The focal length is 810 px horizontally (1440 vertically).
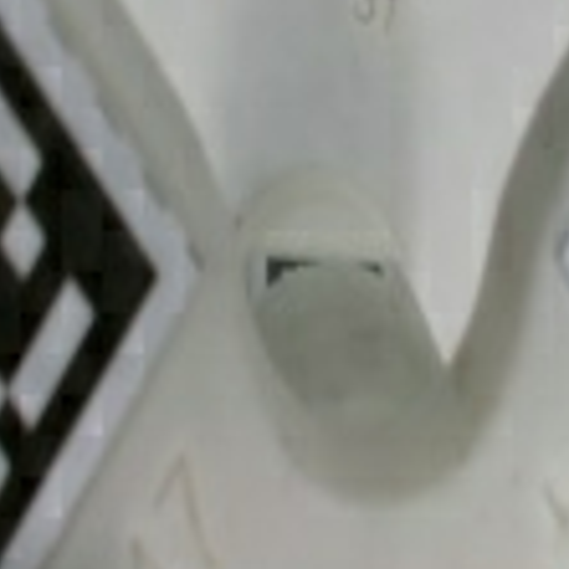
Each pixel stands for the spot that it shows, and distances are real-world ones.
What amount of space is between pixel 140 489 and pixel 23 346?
0.011 m

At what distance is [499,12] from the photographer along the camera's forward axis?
17.0 cm

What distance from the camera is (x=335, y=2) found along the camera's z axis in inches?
6.67

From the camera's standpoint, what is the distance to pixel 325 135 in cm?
17.3

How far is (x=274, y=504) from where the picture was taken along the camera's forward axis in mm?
66

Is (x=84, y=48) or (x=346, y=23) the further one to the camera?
(x=346, y=23)

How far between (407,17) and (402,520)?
11.3cm

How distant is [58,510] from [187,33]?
0.112m

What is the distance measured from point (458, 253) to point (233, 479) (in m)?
0.120

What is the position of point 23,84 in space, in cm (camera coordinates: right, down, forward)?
(-1.9, -0.8, 5.9)

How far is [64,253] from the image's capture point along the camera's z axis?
0.061 m

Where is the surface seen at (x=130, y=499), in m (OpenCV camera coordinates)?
(-0.012, 0.010, 0.065)

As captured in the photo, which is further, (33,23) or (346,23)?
(346,23)

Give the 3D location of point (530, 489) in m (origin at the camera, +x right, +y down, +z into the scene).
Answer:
(0.020, 0.010, 0.066)

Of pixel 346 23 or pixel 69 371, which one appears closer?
pixel 69 371

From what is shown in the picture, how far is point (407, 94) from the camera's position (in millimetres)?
172

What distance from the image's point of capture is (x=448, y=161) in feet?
0.571

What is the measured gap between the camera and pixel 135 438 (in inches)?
2.53

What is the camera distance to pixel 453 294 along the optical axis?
0.583ft
